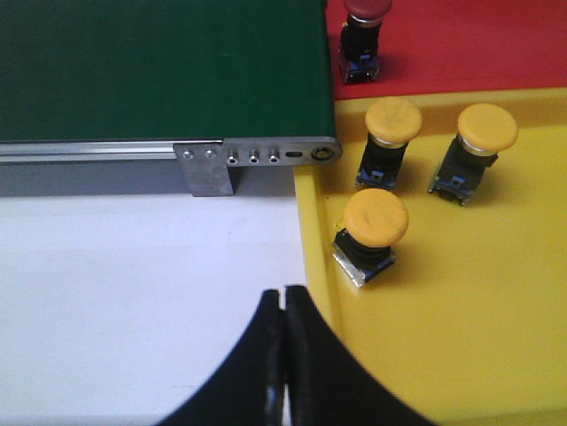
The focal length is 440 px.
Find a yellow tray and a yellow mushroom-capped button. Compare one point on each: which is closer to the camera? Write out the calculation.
Yellow tray: at (459, 327), depth ≈ 29.6 cm
Yellow mushroom-capped button: at (375, 213), depth ≈ 25.5 cm
Depths: 25.5 < 29.6
Answer: yellow mushroom-capped button
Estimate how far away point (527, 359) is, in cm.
28.5
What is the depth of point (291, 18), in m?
0.35
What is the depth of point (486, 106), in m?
0.29
